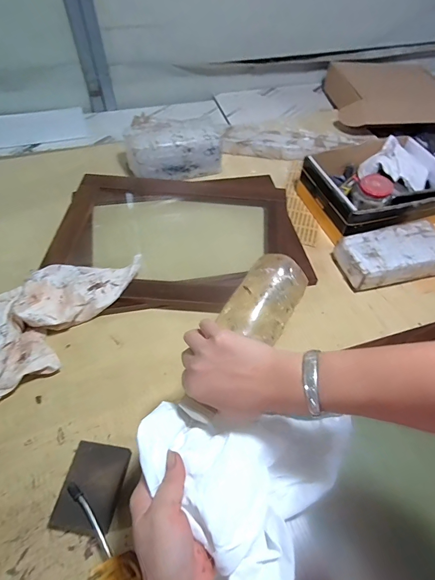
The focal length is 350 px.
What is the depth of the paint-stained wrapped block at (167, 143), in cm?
84.7
